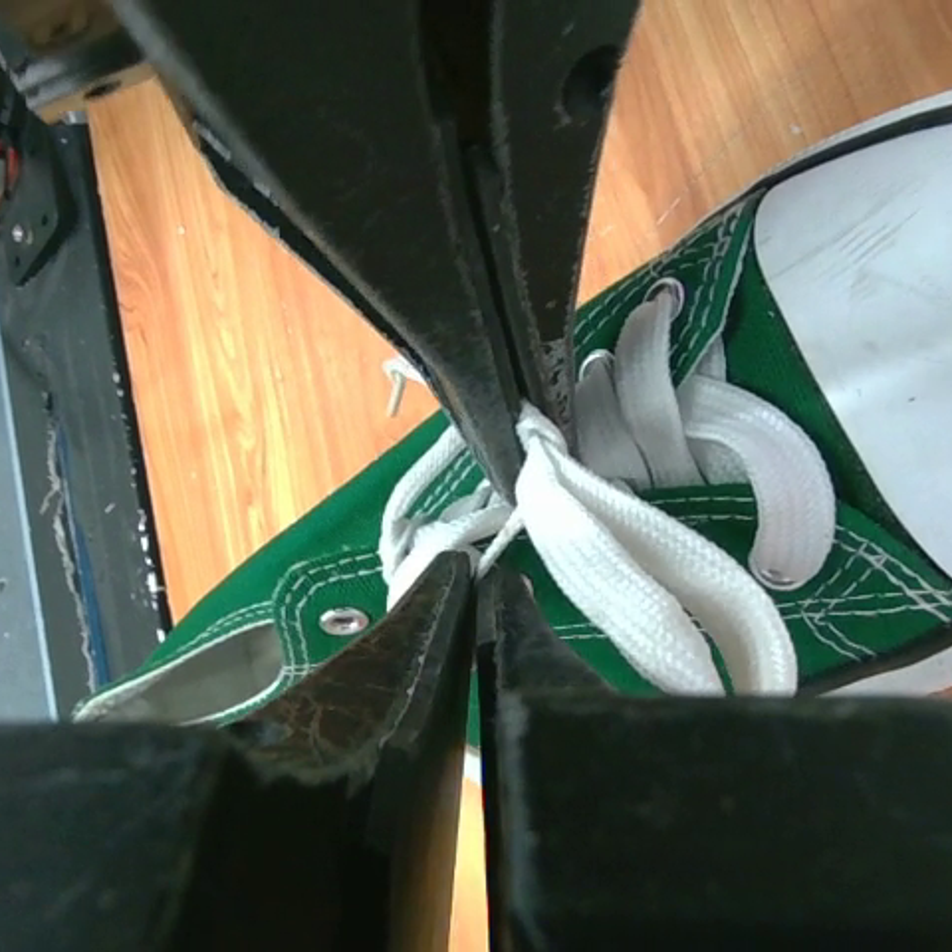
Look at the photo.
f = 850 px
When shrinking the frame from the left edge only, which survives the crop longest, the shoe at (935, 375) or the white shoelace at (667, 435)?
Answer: the shoe
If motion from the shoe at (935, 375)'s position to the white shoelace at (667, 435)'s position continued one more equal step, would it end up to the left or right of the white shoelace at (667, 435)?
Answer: left
